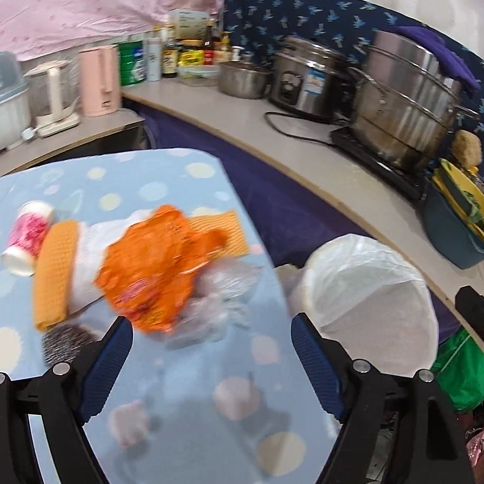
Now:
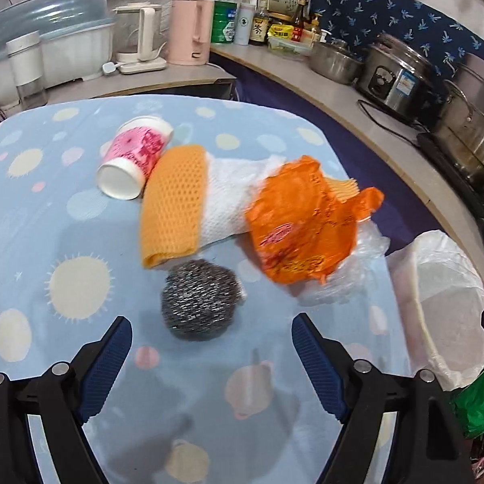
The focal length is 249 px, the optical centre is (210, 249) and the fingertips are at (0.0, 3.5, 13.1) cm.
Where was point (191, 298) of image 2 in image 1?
[54, 358]
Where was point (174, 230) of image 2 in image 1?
[48, 303]
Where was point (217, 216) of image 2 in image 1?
[84, 284]
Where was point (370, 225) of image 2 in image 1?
[228, 262]
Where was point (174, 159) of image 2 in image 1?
[51, 239]
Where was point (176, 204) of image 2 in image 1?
[49, 281]
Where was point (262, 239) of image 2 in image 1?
[117, 299]
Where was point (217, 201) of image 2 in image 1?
[84, 270]
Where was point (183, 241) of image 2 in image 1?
[55, 311]
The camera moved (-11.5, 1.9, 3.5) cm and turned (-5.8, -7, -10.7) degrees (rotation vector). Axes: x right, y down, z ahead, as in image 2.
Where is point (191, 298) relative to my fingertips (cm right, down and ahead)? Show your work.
Same point in image 1: (54, 358)
Lens distortion: too large to triangulate
Estimated depth ≈ 16.0 cm
Right of the camera = (x − centre x) × depth / focal length = (191 − 210) × 16.0 / 249 = -1.2 cm
Down from the camera = (y − centre y) × depth / focal length = (298 − 249) × 16.0 / 249 = 3.1 cm
Offset = (right, down, depth) − fingertips = (-1.2, 3.1, 16.0) − (0.0, 3.5, 13.1) = (-1.2, -0.4, 2.9) cm
Between the fingers? no
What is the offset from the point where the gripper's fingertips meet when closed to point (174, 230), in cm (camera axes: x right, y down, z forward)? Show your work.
Same point in image 1: (48, 303)
Lens distortion: too large to triangulate
Estimated depth ≈ 19.9 cm
Right of the camera = (x − centre x) × depth / focal length = (174 − 210) × 19.9 / 249 = -2.9 cm
Down from the camera = (y − centre y) × depth / focal length = (230 − 249) × 19.9 / 249 = -1.5 cm
Offset = (right, down, depth) − fingertips = (-2.9, -1.5, 19.9) − (0.0, 3.5, 13.1) = (-2.9, -5.0, 6.8) cm
Between the fingers? no
